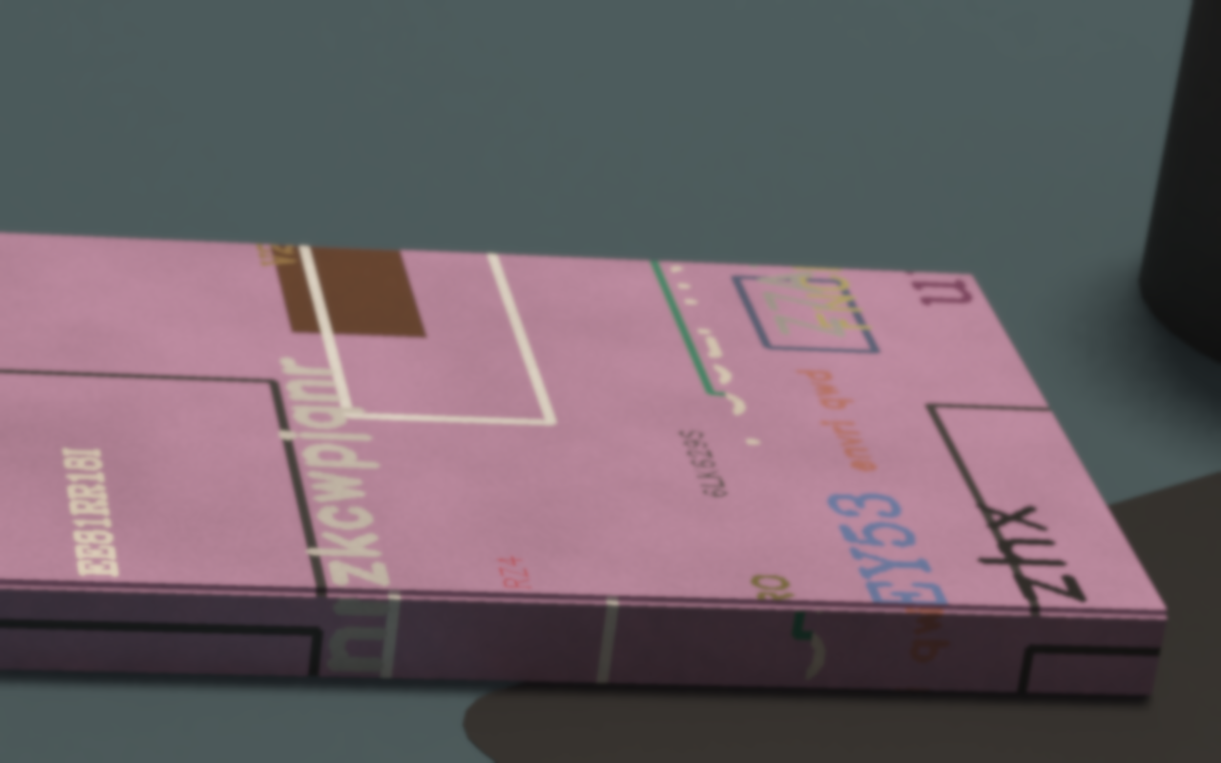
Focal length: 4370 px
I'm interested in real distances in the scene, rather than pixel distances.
[INFO] measured distance the spot at (x=272, y=670) to the spot at (x=1130, y=487): 16.2 centimeters
[INFO] nearest to cam (the spot at (x=58, y=170)|the spot at (x=266, y=627)): the spot at (x=266, y=627)
[INFO] the spot at (x=510, y=541) z-depth: 63.2 centimeters
[INFO] range offset the spot at (x=1104, y=229) behind the spot at (x=272, y=670): 18.8 centimeters
[INFO] the spot at (x=796, y=430) range from camera: 67.8 centimeters
[INFO] straight-line distance the spot at (x=510, y=541) to the spot at (x=796, y=430): 6.5 centimeters
[INFO] camera range to the spot at (x=1130, y=487): 70.7 centimeters
